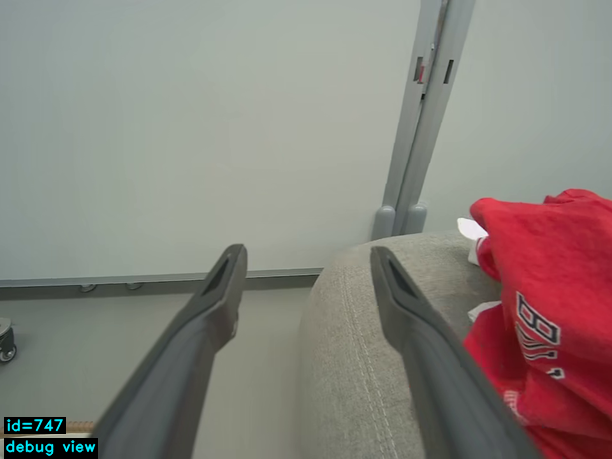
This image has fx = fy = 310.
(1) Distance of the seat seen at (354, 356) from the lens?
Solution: approximately 25.3 centimeters
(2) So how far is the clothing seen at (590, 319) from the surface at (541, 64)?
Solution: approximately 54.4 centimeters
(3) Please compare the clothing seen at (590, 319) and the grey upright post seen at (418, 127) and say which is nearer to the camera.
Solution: the clothing
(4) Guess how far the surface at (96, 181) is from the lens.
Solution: approximately 52.4 centimeters
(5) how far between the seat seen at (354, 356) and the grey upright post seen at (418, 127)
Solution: approximately 43.8 centimeters
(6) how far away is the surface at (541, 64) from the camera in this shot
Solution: approximately 50.1 centimeters
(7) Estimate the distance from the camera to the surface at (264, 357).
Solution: approximately 59.1 centimeters
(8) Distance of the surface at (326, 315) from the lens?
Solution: approximately 30.9 centimeters
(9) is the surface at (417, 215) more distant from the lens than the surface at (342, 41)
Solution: yes
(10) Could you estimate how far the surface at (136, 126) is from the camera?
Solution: approximately 48.3 centimeters
